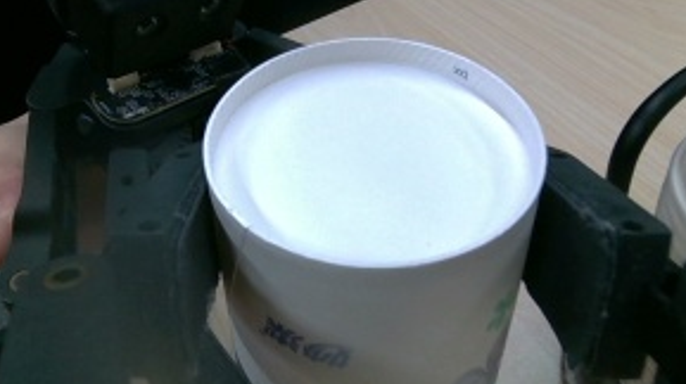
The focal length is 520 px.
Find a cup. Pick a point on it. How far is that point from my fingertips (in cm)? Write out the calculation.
Where the fingertips would meet: at (360, 174), depth ≈ 11.2 cm
Cup: at (373, 141), depth ≈ 8.7 cm
Ahead = object depth − fingertip depth = 8.7 − 11.2 = -2.5 cm
Right of the fingertips ≈ 0.0 cm
Down from the fingertips ≈ -0.7 cm
Total distance = √(ahead² + right² + down²) = √((-2.5)² + 0.0² + (-0.7)²) = 2.6 cm
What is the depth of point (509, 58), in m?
0.372
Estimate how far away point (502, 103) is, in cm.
9.0
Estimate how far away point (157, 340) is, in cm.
7.0
